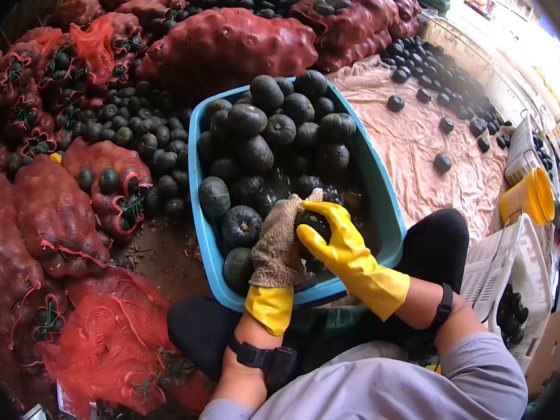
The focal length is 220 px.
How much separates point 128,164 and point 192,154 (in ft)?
1.321

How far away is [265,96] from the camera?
47.4cm

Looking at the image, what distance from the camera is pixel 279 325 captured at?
1.033 ft

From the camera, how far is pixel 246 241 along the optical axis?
0.479m

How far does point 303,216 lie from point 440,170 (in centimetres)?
83.3

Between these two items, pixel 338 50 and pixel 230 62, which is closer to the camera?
pixel 230 62

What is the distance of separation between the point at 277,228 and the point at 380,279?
0.607 feet

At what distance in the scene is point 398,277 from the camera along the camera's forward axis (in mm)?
293

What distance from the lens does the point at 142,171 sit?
71.4 centimetres

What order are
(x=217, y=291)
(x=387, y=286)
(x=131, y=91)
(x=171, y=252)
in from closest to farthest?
(x=387, y=286) → (x=217, y=291) → (x=171, y=252) → (x=131, y=91)

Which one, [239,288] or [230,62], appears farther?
[230,62]

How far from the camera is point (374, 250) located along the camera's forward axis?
507mm

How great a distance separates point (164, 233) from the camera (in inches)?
30.36

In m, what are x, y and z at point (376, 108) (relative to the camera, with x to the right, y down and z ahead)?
(0.484, -0.497, 0.905)

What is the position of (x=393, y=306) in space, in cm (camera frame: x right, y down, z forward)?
(18.0, 15.2, 28.1)

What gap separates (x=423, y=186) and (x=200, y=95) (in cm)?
114.1

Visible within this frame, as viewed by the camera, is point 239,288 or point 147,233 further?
point 147,233

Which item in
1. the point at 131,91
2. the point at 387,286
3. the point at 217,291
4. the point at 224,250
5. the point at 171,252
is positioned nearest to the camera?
the point at 387,286

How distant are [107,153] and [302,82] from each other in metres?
0.820

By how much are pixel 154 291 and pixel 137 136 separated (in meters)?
0.643

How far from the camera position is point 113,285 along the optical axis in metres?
0.608

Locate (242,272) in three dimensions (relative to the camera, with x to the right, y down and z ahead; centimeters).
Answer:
(-7.8, 13.2, 43.4)

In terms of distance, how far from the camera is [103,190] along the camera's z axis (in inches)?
22.98
